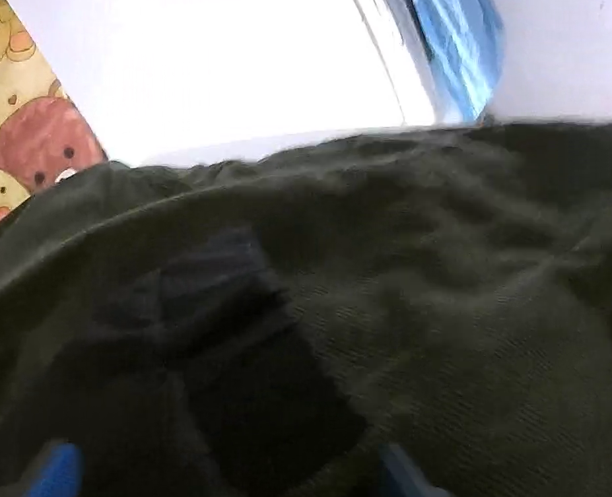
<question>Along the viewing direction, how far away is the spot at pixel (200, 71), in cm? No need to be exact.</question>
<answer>The depth is 69 centimetres.</answer>
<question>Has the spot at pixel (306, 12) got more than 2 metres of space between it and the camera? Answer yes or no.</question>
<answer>no</answer>
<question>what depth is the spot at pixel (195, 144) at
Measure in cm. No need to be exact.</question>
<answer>Close to 72 centimetres.</answer>
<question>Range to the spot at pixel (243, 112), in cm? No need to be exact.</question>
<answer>The camera is 77 centimetres from the spot at pixel (243, 112).</answer>
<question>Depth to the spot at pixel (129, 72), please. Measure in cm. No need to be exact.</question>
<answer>It's 62 centimetres away.</answer>
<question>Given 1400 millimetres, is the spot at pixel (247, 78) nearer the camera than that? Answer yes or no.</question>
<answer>yes</answer>
